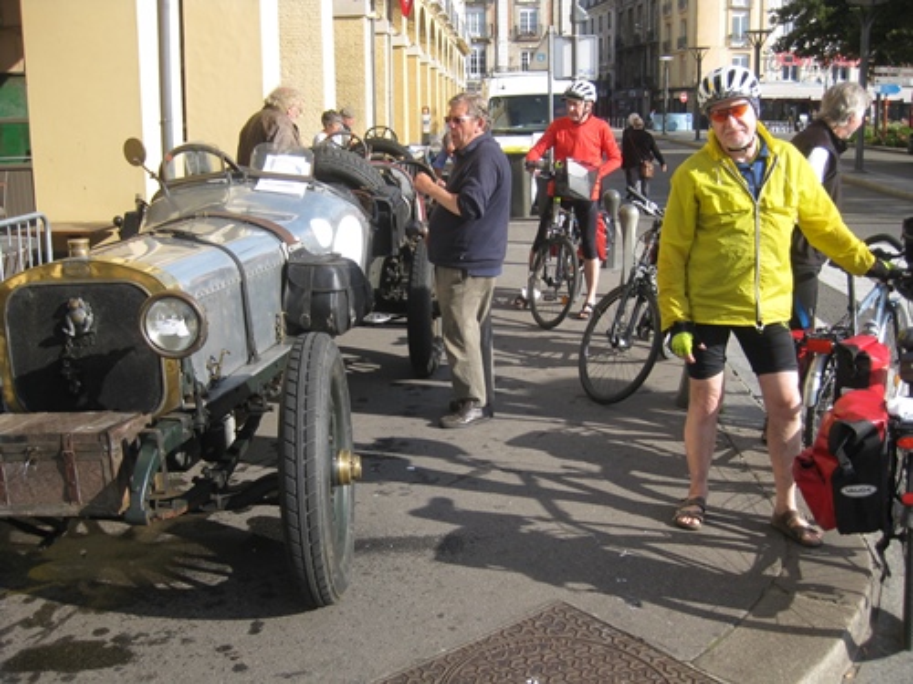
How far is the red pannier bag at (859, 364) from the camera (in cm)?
403.9
